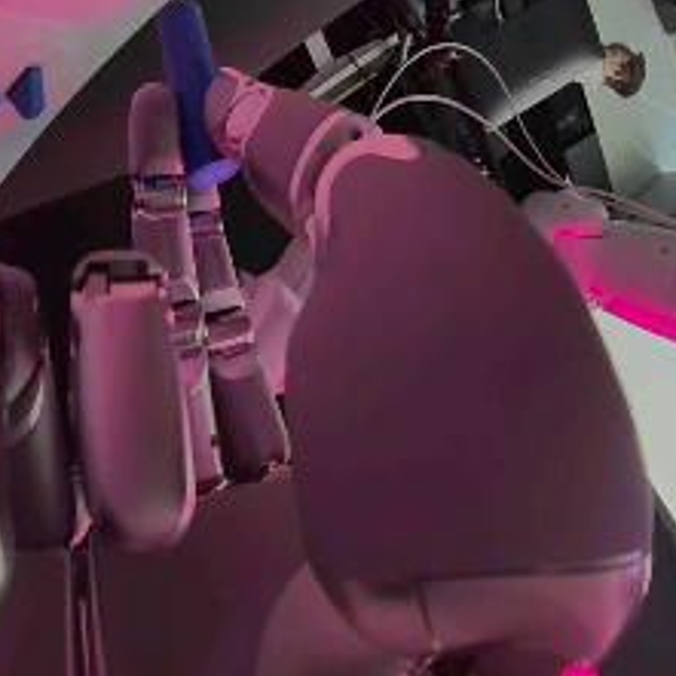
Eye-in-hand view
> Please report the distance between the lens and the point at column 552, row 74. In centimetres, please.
Roughly 121.9cm from the viewpoint.
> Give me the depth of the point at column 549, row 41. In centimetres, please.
Its depth is about 117.7cm.
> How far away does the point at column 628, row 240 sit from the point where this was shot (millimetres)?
About 385mm.
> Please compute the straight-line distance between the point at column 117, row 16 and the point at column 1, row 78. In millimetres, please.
Best guess: 72mm.
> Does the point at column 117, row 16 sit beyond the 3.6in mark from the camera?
yes
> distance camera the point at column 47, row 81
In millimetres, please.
Its depth is about 179mm.
